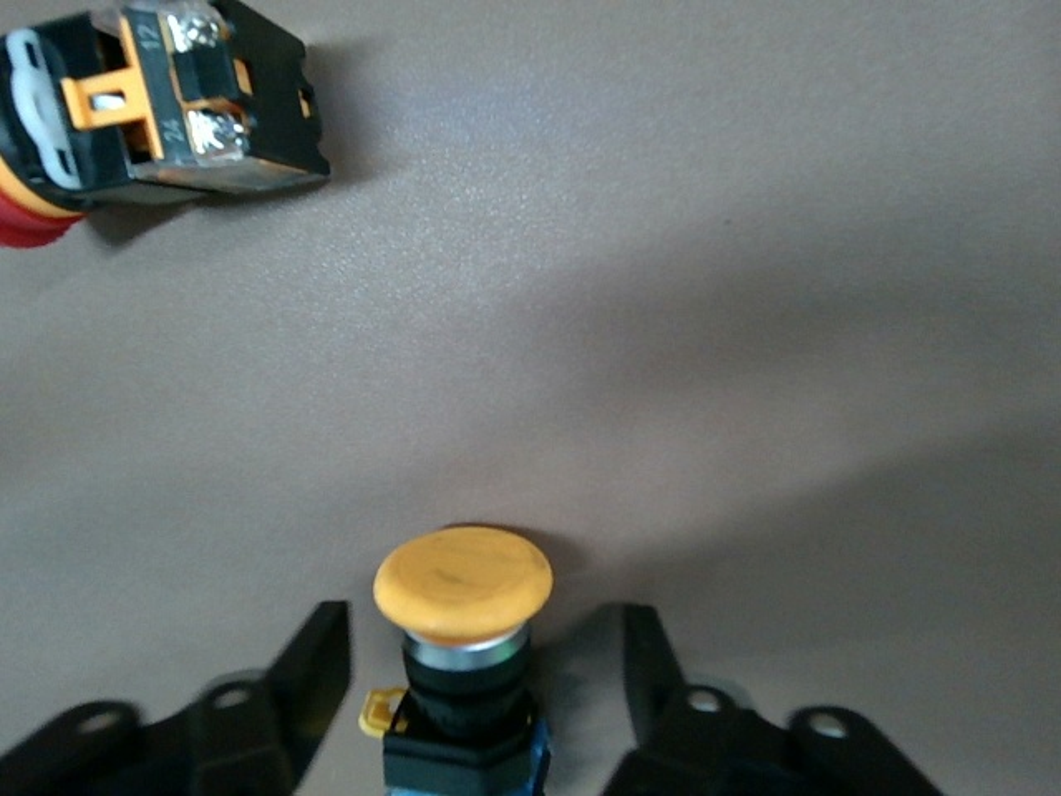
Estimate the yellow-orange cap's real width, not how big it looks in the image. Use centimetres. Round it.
4 cm.

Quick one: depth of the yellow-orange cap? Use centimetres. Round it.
14 cm.

